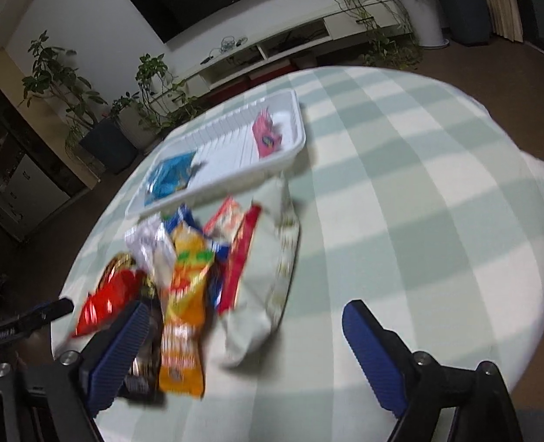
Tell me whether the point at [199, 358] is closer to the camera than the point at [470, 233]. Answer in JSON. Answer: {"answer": false}
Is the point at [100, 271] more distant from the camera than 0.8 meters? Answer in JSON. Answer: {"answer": false}
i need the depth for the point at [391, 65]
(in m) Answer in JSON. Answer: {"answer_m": 1.374}
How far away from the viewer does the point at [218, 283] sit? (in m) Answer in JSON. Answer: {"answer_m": 0.208}
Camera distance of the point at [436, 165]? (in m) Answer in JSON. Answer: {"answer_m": 0.206}
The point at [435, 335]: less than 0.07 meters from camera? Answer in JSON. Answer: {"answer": false}
